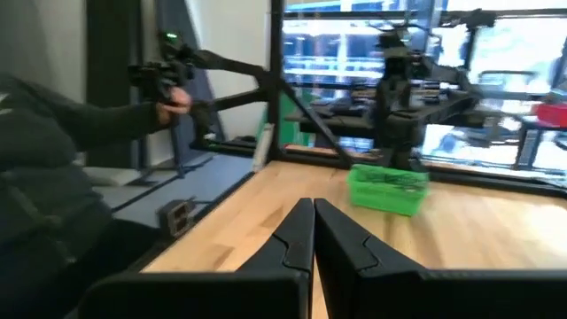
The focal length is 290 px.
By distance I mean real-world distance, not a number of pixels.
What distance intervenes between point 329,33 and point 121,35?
2.222 m

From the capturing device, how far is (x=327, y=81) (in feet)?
11.850

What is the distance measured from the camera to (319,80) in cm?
363.8

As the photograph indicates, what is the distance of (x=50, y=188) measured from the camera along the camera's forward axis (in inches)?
22.12

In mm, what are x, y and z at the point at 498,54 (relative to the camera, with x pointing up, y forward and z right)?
(1120, 3023, 2216)

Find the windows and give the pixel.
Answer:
(505, 53)

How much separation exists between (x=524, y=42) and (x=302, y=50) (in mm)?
2355

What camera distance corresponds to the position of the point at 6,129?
0.500 metres

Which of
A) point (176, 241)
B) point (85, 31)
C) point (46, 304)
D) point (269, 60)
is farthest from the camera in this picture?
point (85, 31)

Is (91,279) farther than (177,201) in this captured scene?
Yes

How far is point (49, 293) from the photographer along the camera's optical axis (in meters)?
0.537

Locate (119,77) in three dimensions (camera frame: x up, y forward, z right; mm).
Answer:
(709, 2451, -1463)

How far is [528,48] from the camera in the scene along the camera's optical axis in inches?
115.50

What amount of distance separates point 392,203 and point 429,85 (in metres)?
0.265

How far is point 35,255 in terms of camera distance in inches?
20.50

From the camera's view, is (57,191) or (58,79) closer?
(57,191)

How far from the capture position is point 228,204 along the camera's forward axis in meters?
0.580

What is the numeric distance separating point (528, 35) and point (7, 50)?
206.76 inches
